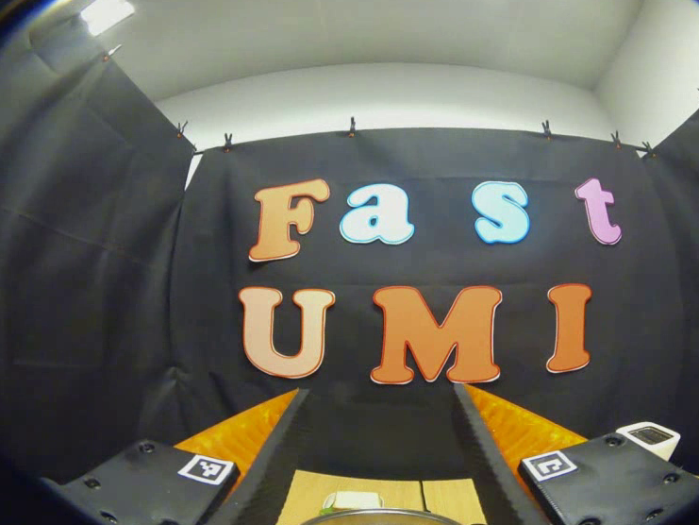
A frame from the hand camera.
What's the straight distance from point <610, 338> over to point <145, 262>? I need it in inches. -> about 57 in
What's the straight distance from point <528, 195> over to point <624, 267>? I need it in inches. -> about 16 in
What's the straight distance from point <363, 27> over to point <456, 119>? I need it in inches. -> about 44 in
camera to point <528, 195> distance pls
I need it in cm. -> about 79 cm
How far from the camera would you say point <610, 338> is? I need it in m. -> about 0.61 m
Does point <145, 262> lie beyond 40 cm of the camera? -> yes
